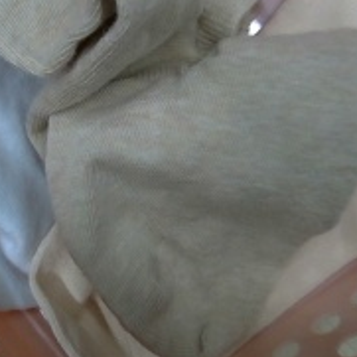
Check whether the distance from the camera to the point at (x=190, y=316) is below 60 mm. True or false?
False
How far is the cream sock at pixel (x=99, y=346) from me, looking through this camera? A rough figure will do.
141 mm
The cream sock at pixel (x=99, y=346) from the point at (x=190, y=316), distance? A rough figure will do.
33 mm
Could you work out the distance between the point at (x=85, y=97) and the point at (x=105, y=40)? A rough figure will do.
27 mm
